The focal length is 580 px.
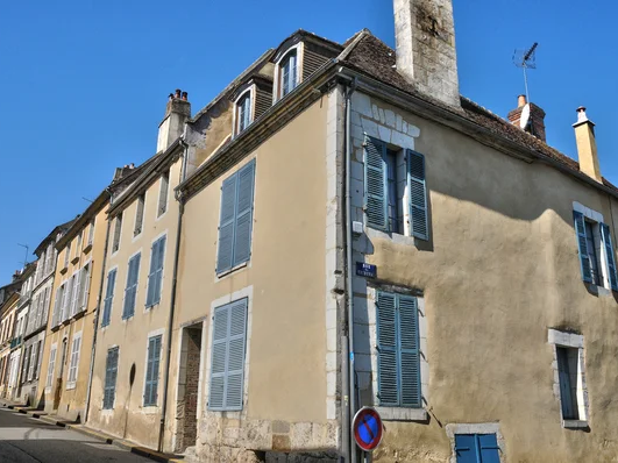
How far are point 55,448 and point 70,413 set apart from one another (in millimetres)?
6703

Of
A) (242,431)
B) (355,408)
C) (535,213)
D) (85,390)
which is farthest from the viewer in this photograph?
(85,390)

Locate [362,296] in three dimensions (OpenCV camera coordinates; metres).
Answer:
(0.64, 0.78, 7.00)

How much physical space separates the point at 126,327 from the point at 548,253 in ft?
30.5

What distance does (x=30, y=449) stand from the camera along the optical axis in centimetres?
956

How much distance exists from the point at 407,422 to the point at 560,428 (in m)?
3.08

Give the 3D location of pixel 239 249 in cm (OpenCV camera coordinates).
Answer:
(-111, 29, 927)

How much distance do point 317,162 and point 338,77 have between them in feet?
3.73

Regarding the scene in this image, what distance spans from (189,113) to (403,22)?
28.1ft

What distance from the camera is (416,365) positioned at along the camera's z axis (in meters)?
7.13

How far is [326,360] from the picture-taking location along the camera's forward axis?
6.79 m

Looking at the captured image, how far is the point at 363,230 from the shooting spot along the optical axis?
23.8ft

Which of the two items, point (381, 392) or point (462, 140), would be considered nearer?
point (381, 392)

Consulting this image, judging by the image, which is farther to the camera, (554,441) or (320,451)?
(554,441)

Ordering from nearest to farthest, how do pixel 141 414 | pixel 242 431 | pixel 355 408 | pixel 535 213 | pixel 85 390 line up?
pixel 355 408
pixel 242 431
pixel 535 213
pixel 141 414
pixel 85 390

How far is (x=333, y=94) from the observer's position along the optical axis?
769 cm

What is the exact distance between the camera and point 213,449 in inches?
345

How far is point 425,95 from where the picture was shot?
907cm

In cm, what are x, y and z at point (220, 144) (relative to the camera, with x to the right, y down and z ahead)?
(-190, -186, 1251)

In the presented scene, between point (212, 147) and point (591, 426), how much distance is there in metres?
8.76

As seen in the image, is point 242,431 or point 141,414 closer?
point 242,431

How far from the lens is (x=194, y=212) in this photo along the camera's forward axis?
11.3 meters

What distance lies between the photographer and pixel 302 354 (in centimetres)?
728
